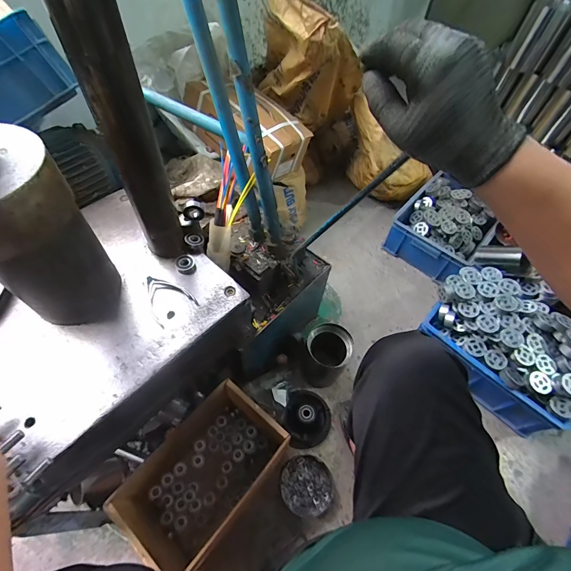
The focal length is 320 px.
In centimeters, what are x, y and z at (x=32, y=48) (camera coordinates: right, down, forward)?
(-41.3, -38.6, 53.0)

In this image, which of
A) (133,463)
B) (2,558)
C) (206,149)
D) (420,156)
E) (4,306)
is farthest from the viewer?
(206,149)

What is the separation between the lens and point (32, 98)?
0.558 m

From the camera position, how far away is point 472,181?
29.6 centimetres

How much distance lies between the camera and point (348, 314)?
106.8cm

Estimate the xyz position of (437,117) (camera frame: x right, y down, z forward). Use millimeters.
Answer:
(125, -138, 267)

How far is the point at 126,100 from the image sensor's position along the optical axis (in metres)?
0.373

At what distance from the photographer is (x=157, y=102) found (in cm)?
65.5

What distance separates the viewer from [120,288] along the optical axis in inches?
21.78

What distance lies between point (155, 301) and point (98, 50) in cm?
34.3

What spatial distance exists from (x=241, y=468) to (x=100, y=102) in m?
0.768

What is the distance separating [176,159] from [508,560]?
3.301ft

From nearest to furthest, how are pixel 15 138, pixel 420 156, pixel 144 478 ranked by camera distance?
pixel 420 156 → pixel 15 138 → pixel 144 478

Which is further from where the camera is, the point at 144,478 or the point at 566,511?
the point at 566,511

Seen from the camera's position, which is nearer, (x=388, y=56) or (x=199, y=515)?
(x=388, y=56)

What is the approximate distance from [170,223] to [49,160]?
229 millimetres

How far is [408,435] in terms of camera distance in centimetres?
42.4

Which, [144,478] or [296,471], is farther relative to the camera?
[296,471]

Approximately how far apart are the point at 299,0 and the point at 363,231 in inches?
30.56

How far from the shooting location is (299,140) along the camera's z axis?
1.033 m

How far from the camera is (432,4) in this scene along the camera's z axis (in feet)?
6.940

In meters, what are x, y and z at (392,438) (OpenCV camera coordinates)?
(0.144, 0.205, 0.435)

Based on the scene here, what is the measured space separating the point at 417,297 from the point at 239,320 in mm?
773
